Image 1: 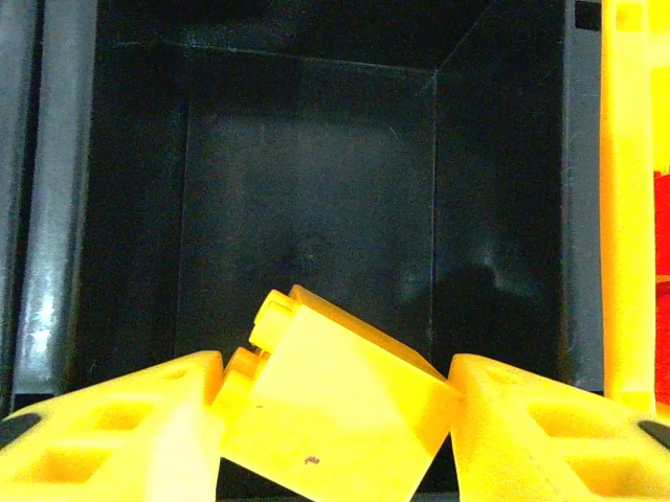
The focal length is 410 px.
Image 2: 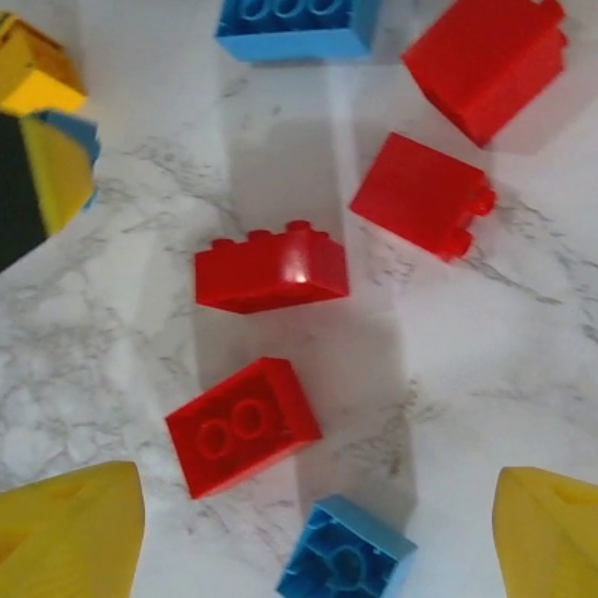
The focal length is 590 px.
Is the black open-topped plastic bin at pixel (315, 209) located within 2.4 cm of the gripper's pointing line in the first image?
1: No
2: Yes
2
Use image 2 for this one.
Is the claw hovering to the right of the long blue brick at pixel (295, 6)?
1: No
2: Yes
2
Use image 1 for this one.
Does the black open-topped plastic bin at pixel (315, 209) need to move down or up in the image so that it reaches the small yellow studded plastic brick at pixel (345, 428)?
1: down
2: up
1
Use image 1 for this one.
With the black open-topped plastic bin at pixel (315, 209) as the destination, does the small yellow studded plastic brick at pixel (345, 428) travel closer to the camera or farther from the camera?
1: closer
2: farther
2
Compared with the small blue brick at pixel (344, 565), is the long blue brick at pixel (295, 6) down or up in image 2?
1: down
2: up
2
